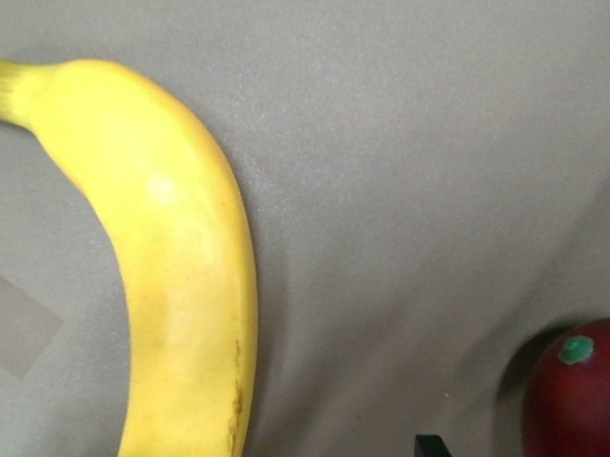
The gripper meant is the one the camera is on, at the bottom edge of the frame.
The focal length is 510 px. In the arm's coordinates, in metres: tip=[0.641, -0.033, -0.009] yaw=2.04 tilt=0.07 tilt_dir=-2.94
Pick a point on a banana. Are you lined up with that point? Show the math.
Banana: pixel (154, 175)
Going straight down, the gripper lands at: (267, 448)
Gap right in the image ≈ -0.025 m
Gap up in the image ≈ 0.083 m
Image right, in the arm's axes = (cos(yaw), sin(yaw)) = (cos(2.04), sin(2.04)) = (-0.452, 0.892)
Image up, in the arm's axes = (-sin(yaw), cos(yaw)) = (-0.892, -0.452)
Move = gap right × image right + gap up × image up = -0.025 × (-0.452, 0.892) + 0.083 × (-0.892, -0.452) = (-0.063, -0.060) m
Goal = tip + move = (0.641, -0.033) + (-0.063, -0.060) = (0.578, -0.093) m
Distance to move = √((-0.063)² + (-0.060)²) = 0.087 m
Lined up (within 0.02 m)? 0.087 ≥ 0.02, so no
